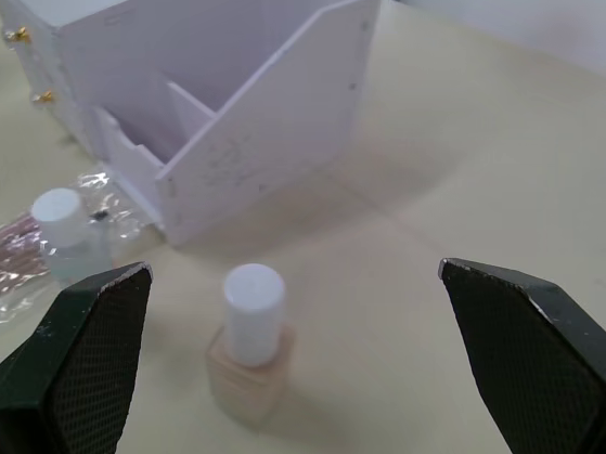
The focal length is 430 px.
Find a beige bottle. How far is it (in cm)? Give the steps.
Position in the image: (248, 358)
Edges: (217, 335), (291, 353)
Size in the image = √((291 - 217)² + (353 - 335)²) = 76 px
True size ≈ 3.4 cm
Depth = focal length × true size / size in the image = 430 × 3.4 / 76 = 19.2 cm
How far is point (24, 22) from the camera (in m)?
0.313
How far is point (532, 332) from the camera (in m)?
0.069
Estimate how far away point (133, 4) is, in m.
0.296
